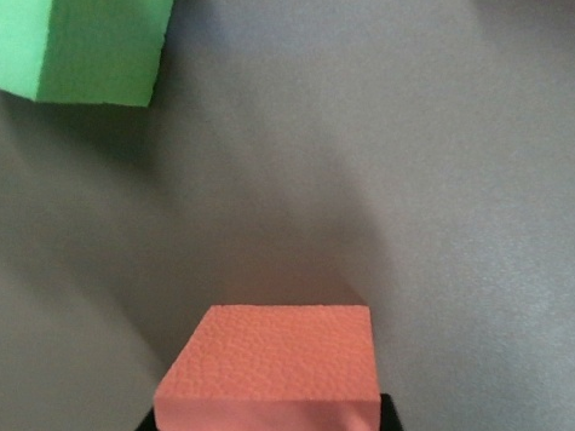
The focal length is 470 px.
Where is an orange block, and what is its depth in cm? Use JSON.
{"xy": [269, 398], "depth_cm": 12.1}
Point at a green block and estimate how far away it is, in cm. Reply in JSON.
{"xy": [40, 28], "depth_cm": 9.8}
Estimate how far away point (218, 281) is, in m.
0.175
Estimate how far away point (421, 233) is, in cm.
16.3
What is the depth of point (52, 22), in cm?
9.9
